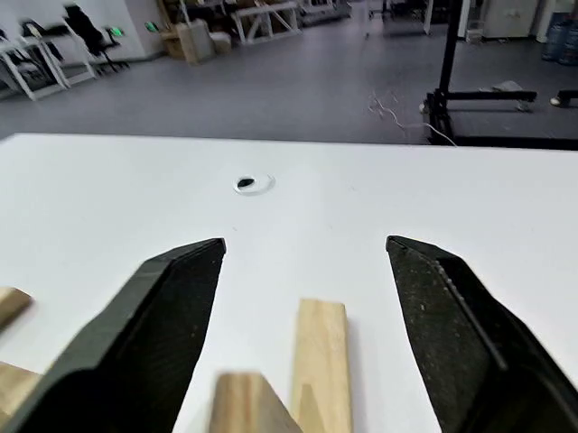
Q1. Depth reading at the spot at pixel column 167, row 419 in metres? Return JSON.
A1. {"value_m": 0.067}

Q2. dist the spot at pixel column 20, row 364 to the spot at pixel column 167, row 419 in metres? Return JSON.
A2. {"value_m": 0.243}

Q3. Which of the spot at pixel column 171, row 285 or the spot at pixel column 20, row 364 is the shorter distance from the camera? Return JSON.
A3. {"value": "spot at pixel column 171, row 285"}

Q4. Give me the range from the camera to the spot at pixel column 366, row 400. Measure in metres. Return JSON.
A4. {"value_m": 0.175}

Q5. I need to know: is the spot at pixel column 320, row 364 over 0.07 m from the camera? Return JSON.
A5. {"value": true}

